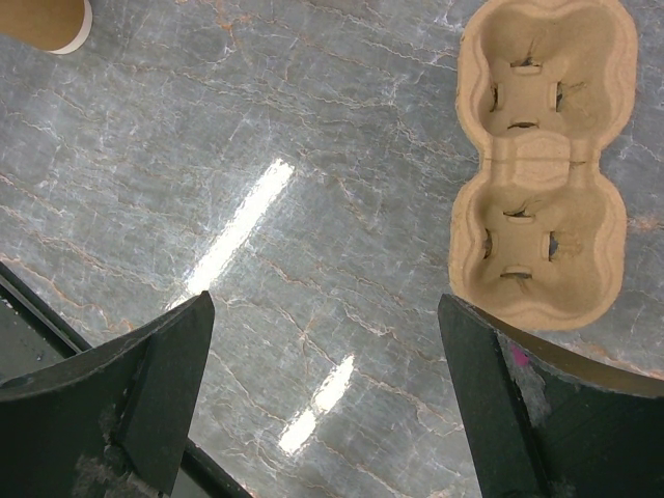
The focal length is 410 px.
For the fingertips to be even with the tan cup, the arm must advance 27 cm.
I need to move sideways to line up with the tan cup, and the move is 22 cm left.
